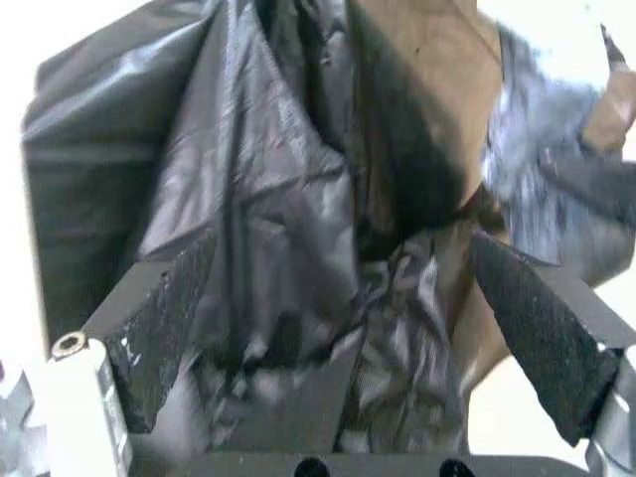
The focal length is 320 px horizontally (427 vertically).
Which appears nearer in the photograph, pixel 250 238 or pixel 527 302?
pixel 527 302

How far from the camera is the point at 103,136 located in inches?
5.99

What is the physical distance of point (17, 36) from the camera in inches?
7.20

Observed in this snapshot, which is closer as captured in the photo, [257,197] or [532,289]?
[532,289]

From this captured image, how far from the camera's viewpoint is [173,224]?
166 mm

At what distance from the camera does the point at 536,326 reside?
9.0 centimetres

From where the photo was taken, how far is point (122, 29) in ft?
0.508

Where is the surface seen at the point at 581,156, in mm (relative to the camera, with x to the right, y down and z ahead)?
(117, -28, 140)

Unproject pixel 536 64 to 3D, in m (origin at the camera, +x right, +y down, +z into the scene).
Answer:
(0.095, -0.057, 0.137)

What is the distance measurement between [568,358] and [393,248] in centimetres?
18.6

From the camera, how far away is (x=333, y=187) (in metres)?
0.201

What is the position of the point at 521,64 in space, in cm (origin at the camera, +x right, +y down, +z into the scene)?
(9.1, -5.9, 14.1)

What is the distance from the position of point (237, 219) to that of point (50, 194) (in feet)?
0.284

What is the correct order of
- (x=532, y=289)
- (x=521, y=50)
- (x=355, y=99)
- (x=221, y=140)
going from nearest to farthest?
(x=532, y=289), (x=521, y=50), (x=221, y=140), (x=355, y=99)

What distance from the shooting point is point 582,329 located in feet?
0.242

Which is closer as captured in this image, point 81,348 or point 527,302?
point 81,348

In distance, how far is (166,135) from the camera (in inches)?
6.71

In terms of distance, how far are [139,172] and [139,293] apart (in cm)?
10.5

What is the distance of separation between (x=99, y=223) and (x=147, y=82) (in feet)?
0.197

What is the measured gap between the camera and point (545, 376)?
87 millimetres

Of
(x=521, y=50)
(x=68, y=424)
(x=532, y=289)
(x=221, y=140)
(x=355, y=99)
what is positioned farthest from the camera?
(x=355, y=99)

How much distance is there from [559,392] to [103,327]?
11.3cm

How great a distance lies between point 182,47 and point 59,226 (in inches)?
3.46
